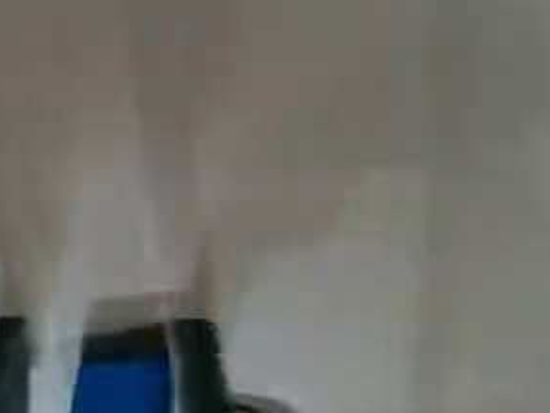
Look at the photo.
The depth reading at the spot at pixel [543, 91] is 13.6 centimeters.
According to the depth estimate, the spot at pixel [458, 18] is 12.6 centimeters from the camera.
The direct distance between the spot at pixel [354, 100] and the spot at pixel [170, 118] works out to 3.2 centimeters.
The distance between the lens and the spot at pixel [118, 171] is 13.3 centimeters.
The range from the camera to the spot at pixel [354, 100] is 13.2 centimeters.
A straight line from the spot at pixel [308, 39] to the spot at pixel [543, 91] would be 4.2 centimeters long.
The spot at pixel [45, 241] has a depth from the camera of 13.8 centimeters.
